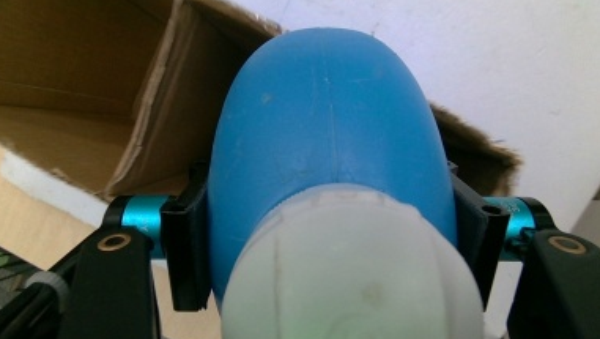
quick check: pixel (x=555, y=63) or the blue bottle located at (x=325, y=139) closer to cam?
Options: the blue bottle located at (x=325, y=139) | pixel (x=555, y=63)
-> the blue bottle located at (x=325, y=139)
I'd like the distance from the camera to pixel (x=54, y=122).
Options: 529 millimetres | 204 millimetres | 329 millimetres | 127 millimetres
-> 204 millimetres
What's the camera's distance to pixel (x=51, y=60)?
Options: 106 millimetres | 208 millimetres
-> 208 millimetres
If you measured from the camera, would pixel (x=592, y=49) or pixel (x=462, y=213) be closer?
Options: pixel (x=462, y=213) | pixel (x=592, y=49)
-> pixel (x=462, y=213)
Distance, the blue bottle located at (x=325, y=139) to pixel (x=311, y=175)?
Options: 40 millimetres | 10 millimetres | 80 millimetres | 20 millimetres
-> 10 millimetres
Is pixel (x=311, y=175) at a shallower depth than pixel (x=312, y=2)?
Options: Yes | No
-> Yes
